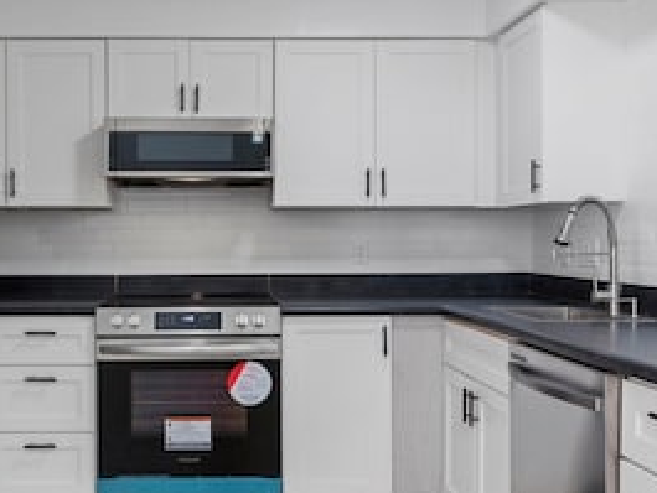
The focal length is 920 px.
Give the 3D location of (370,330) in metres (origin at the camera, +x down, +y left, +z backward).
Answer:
(0.36, -0.17, -3.97)

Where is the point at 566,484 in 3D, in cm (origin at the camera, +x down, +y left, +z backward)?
(64, -63, -257)

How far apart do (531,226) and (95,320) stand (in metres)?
2.19

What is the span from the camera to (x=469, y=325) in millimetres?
3598

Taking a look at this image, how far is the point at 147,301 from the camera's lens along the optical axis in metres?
3.94

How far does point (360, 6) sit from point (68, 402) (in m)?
2.20

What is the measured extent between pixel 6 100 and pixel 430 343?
2.17m

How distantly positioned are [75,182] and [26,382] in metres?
0.94

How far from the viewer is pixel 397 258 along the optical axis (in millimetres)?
4612

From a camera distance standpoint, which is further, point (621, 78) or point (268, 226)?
point (268, 226)

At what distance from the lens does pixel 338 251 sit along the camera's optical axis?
15.0 feet

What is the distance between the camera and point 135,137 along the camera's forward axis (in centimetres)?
393

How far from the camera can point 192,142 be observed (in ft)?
13.0

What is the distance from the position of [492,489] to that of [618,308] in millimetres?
810

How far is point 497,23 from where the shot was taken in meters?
4.17

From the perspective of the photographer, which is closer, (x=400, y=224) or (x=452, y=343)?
(x=452, y=343)

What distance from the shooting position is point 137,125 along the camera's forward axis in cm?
394

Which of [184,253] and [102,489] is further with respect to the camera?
[184,253]

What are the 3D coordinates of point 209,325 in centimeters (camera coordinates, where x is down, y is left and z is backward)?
(33, 51, -384)

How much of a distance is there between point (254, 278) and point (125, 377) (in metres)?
0.96

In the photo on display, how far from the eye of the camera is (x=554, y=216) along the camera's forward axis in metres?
4.41
